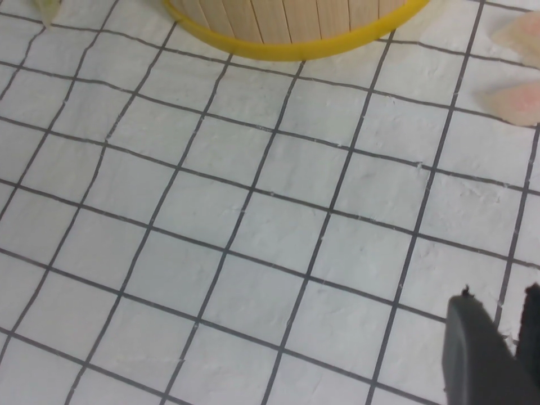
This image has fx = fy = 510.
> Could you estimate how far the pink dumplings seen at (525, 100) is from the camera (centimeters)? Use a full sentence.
The pink dumplings seen at (525, 100) appears at a camera distance of 28.5 centimeters.
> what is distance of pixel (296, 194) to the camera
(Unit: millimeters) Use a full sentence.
The z-distance from the camera to pixel (296, 194) is 297 millimeters.
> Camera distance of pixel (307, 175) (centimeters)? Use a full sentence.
The estimated depth of pixel (307, 175) from the camera is 30.1 centimeters.
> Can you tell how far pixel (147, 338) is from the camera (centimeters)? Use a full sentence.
The distance from the camera to pixel (147, 338) is 28.2 centimeters.
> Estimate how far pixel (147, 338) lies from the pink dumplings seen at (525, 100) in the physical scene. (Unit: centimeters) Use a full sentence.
Between the pink dumplings seen at (525, 100) and pixel (147, 338), the distance is 25.0 centimeters.
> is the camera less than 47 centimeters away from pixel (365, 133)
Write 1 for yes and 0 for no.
1
